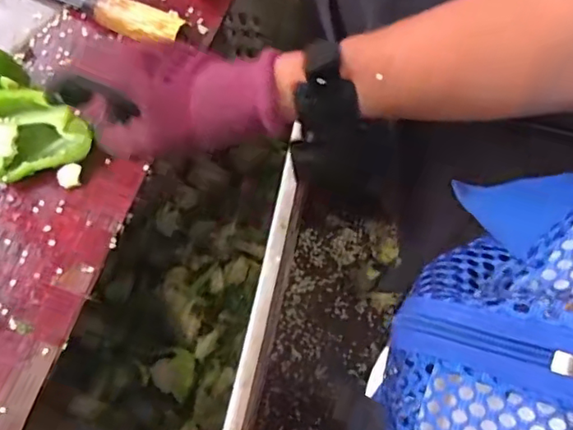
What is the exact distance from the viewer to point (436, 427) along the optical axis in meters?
0.225

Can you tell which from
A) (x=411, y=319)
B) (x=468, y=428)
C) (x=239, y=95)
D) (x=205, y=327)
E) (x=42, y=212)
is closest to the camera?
(x=468, y=428)

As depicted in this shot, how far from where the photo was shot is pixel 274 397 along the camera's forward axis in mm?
787

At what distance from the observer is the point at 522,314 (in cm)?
22.0

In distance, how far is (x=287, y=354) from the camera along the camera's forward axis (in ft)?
2.626

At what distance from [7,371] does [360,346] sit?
0.490 m

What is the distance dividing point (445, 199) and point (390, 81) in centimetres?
17.2

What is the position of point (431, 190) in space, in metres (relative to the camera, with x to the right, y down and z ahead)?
(0.122, -0.020, 0.482)

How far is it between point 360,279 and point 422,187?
35.5 centimetres

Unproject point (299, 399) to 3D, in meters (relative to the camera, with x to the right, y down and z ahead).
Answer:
(0.018, 0.260, 0.783)

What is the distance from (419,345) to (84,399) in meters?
0.532

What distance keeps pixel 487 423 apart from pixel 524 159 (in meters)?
0.299

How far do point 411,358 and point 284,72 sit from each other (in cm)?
18.9

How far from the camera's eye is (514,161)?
0.464 m

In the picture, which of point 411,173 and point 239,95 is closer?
point 239,95

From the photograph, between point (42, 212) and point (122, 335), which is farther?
point (122, 335)

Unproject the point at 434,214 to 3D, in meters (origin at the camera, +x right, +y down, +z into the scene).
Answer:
(0.125, 0.000, 0.480)

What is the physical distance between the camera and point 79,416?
641 millimetres

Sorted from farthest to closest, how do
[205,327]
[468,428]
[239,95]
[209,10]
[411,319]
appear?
[205,327] > [209,10] > [239,95] > [411,319] > [468,428]

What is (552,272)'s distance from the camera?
233 millimetres

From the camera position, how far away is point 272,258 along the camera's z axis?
0.542 metres

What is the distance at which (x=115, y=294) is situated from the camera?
719 mm

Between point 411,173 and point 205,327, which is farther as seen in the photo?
point 205,327
